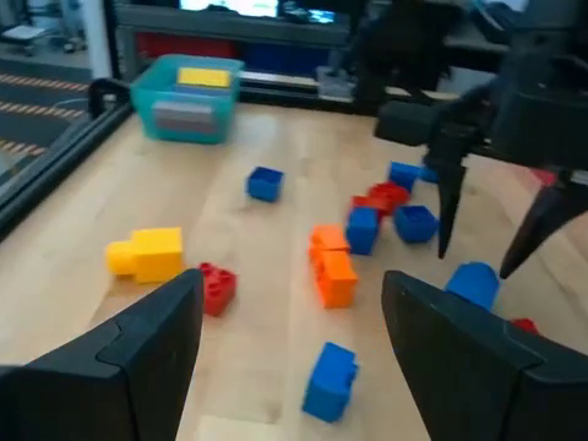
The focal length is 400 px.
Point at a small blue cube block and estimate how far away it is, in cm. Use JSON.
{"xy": [263, 183], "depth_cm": 41.4}
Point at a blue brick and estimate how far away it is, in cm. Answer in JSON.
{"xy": [361, 230], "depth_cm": 35.0}
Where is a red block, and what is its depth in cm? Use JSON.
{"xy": [218, 277], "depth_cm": 29.9}
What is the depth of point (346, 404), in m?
0.24
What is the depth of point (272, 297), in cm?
31.5
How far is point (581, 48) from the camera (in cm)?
22.2
